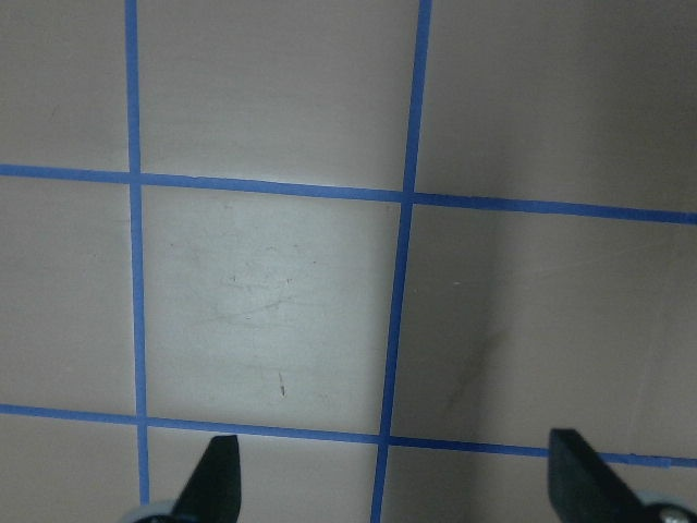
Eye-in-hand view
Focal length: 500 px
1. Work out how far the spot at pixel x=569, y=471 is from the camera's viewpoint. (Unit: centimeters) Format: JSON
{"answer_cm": 13.2}
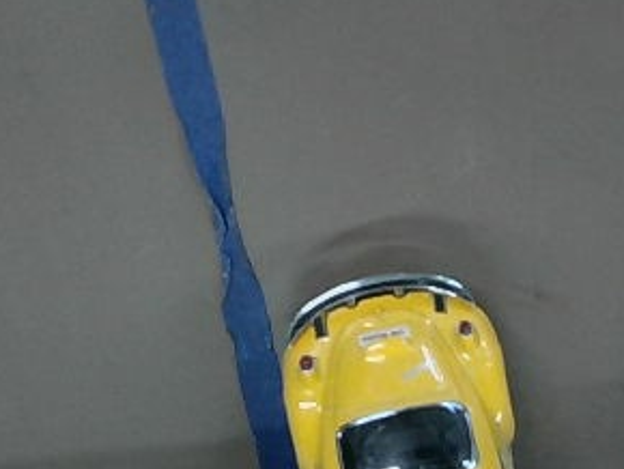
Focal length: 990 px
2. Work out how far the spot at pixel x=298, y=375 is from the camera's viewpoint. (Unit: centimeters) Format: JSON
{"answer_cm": 21.1}
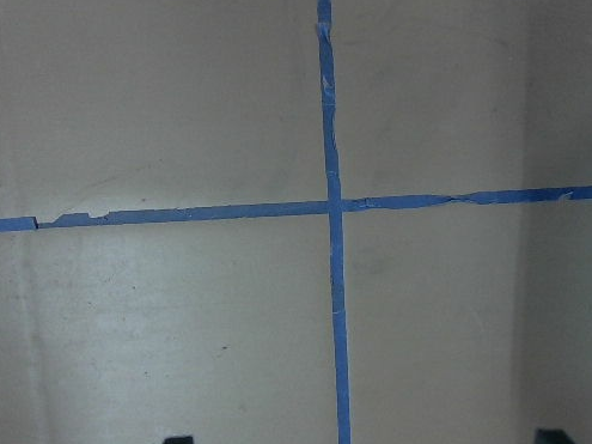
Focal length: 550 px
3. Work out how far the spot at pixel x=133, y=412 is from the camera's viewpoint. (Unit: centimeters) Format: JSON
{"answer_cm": 45.9}
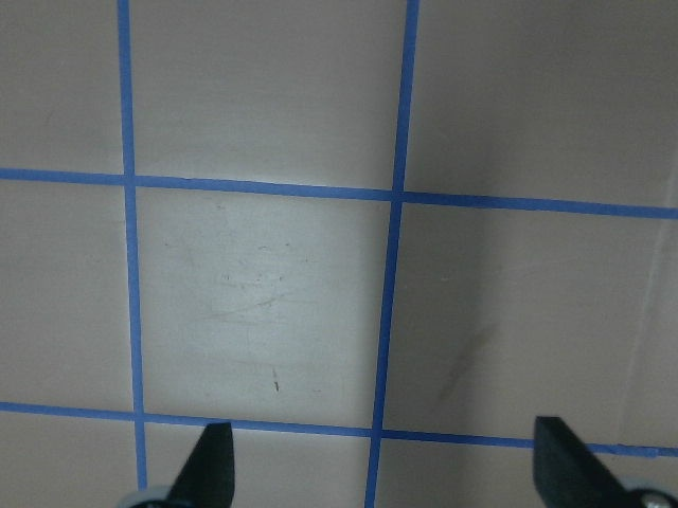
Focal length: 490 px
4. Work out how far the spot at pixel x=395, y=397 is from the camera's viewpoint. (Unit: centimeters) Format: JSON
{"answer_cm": 48.3}
